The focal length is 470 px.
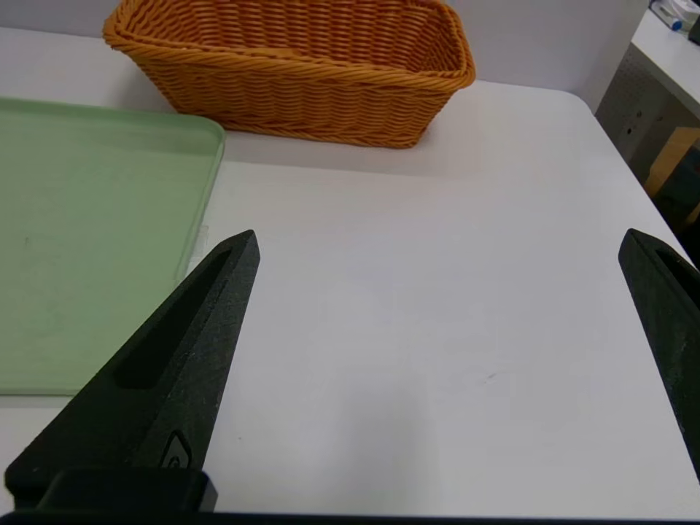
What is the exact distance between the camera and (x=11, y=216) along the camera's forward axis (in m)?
0.343

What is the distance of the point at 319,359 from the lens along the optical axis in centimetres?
28.4

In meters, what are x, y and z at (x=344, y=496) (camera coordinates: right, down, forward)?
(-0.002, 0.115, 0.232)

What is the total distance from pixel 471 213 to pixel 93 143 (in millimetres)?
314

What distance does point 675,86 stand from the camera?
2.085ft

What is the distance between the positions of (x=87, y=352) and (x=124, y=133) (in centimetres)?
21.8

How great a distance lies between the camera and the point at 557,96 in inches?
21.93

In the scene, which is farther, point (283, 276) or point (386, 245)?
point (386, 245)

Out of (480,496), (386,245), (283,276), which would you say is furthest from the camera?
(386,245)

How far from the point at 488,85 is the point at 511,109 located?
0.180ft

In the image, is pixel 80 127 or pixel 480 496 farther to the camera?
pixel 80 127

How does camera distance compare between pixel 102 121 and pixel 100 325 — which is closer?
pixel 100 325

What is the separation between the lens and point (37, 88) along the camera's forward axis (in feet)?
1.504

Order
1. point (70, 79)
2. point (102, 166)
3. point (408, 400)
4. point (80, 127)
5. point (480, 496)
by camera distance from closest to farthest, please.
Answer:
point (480, 496), point (408, 400), point (102, 166), point (80, 127), point (70, 79)

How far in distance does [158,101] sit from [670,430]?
1.608 ft

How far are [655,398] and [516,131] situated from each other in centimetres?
30.9

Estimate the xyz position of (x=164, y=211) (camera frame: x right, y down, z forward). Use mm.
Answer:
(-134, -37, 359)

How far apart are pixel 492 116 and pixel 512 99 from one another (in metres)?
0.056

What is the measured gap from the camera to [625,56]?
2.453 feet

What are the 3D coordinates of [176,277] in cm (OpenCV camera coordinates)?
(-11.0, 1.0, 31.6)

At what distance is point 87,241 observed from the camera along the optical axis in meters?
0.333

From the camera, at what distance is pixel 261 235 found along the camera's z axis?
0.353m

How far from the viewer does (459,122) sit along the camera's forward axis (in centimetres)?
49.0
